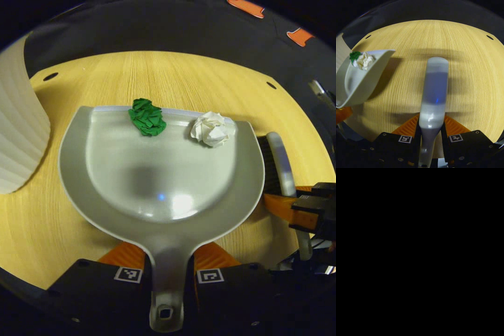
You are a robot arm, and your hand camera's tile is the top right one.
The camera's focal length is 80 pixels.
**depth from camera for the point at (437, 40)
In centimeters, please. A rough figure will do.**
18 cm

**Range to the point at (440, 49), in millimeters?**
171 mm

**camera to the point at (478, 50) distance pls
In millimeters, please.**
159 mm

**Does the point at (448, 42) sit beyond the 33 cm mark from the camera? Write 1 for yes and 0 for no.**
0

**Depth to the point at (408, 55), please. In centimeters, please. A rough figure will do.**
18 cm

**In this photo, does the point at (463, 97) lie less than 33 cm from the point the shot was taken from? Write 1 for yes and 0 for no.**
1

